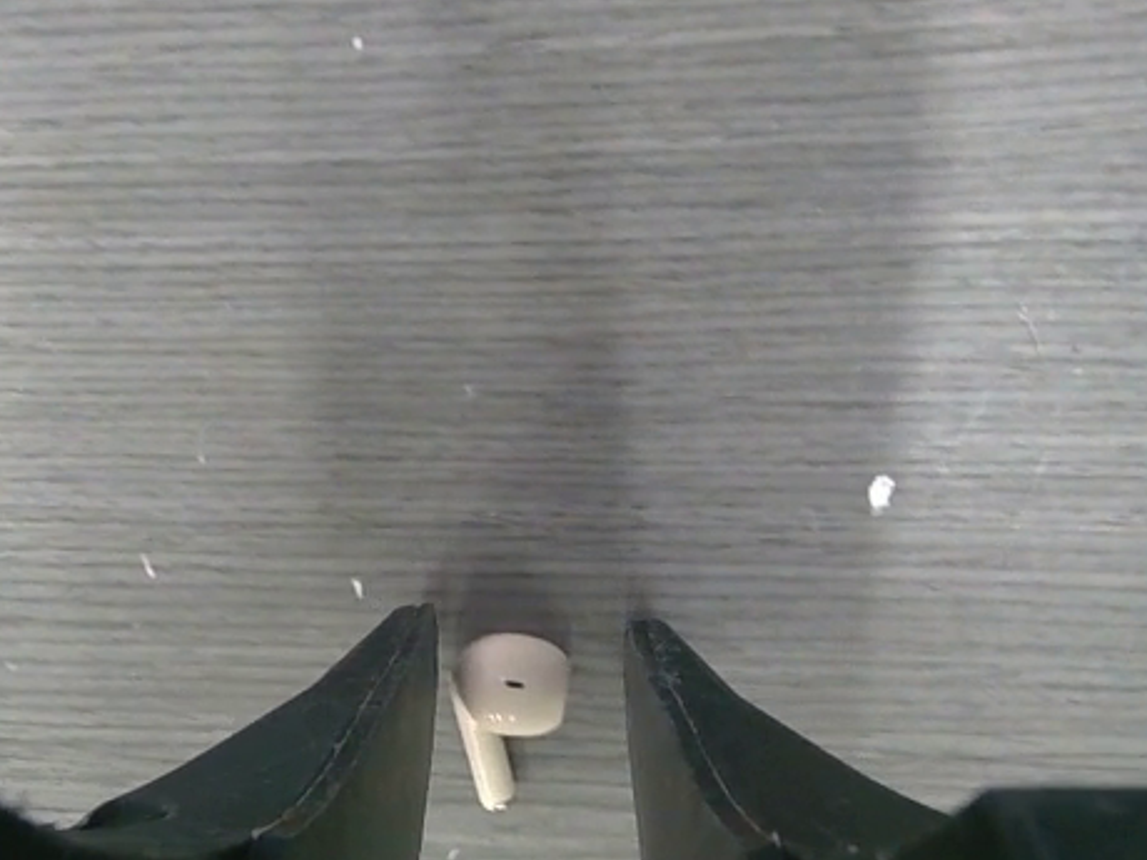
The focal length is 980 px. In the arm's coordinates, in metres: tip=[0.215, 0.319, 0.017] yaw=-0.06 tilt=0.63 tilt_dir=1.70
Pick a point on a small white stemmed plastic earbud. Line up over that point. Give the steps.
Small white stemmed plastic earbud: pixel (509, 679)
Where the gripper would land: (526, 647)
Error right in the picture ≈ -0.003 m
Error up in the picture ≈ -0.005 m
Picture right, in the arm's axes = (cos(yaw), sin(yaw)) = (cos(-0.06), sin(-0.06)) = (0.998, -0.060)
Picture up, in the arm's axes = (-sin(yaw), cos(yaw)) = (0.060, 0.998)
Move = error right · picture right + error up · picture up = -0.003 · (0.998, -0.060) + (-0.005) · (0.060, 0.998) = (-0.003, -0.005) m
New position = tip + move = (0.215, 0.319) + (-0.003, -0.005) = (0.212, 0.314) m
Distance to move = √((-0.003)² + (-0.005)²) = 0.006 m
Lined up already (within 0.02 m)? 0.006 < 0.02, so yes
